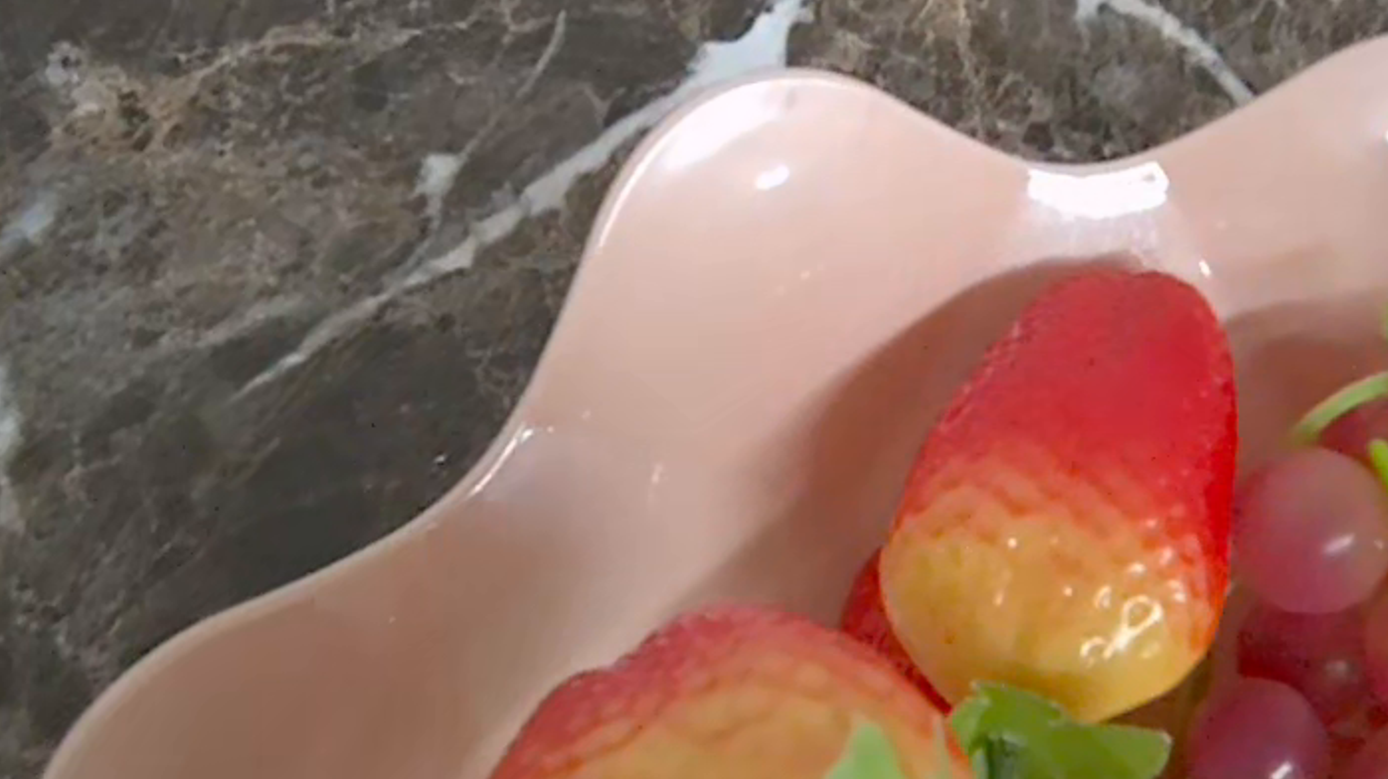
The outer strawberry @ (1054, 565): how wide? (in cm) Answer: 3.5 centimeters
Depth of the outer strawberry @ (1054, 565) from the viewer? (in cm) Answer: 14.3 centimeters
